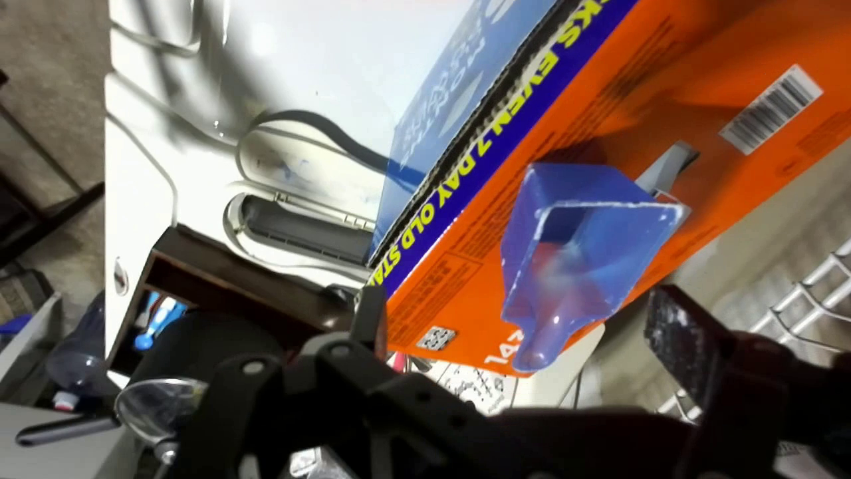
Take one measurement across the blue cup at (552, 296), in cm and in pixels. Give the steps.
Real span ~ 11.8 cm
Edge pixels: (514, 368), (619, 171)
Apparent span = sqrt((619 - 514)**2 + (368 - 171)**2) = 223 px
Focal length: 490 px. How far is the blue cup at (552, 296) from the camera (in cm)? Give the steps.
Distance = focal length * real span / apparent span = 490 * 11.8 / 223 = 25.9 cm
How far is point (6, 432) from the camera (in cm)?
172.3
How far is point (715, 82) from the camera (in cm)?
21.0
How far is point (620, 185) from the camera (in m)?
0.21
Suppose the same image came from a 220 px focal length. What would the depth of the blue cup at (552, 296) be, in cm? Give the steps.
Distance = focal length * real span / apparent span = 220 * 11.8 / 223 = 11.6 cm
